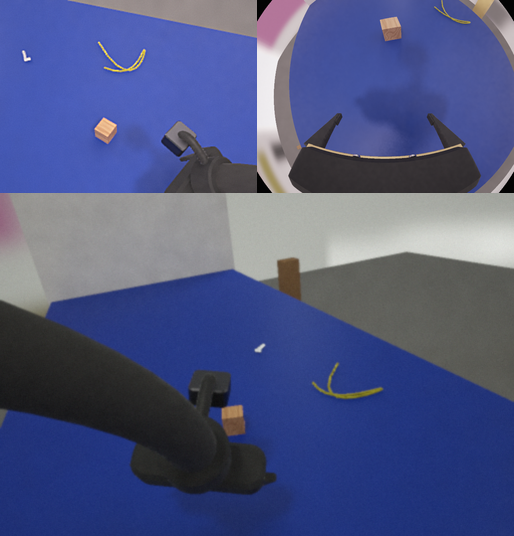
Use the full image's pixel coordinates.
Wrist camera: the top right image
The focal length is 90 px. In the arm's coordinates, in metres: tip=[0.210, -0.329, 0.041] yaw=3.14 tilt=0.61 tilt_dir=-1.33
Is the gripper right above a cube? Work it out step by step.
Cube: at (391, 28)
Where the gripper would land if lowered vertically: (388, 113)
Error right in the picture ~ 0.010 m
Error up in the picture ~ 0.141 m
Picture right, in the arm's axes = (cos(yaw), sin(yaw)) = (cos(3.14), sin(3.14)) = (-1.000, 0.002)
Picture up, in the arm's axes = (-sin(yaw), cos(yaw)) = (-0.002, -1.000)
Move = error right * picture right + error up * picture up = 0.010 * (-1.000, 0.002) + 0.141 * (-0.002, -1.000) = (-0.010, -0.141) m
Target = tip + move = (0.210, -0.329) + (-0.010, -0.141) = (0.200, -0.470) m
Length of the move = sqrt((-0.010)**2 + (-0.141)**2) = 0.141 m
Lined up (within 0.02 m)? 0.141 >= 0.02, so no
